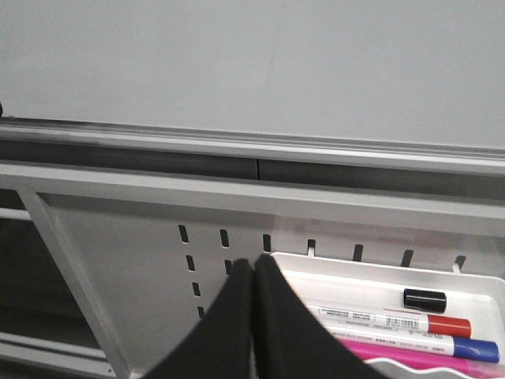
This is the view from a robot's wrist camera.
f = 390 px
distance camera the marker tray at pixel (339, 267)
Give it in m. 0.347 m
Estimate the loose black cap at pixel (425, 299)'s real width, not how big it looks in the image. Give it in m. 0.017 m
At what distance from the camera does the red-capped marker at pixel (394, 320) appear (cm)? 31.4 cm
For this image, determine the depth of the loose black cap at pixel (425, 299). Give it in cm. 32.4 cm
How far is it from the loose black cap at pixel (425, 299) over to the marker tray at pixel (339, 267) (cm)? 7.3 cm
